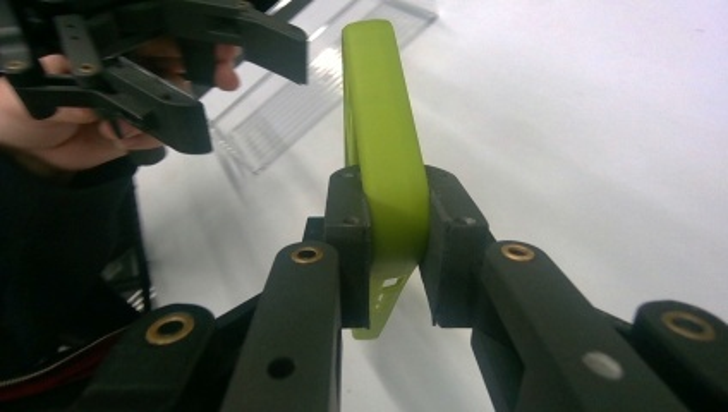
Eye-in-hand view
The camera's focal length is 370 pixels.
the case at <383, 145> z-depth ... 9.6 cm
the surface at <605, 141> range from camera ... 24.2 cm
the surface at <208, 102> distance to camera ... 49.0 cm
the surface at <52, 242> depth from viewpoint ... 27.8 cm
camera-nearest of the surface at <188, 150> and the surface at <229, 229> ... the surface at <188, 150>
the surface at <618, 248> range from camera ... 20.7 cm
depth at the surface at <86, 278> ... 32.6 cm
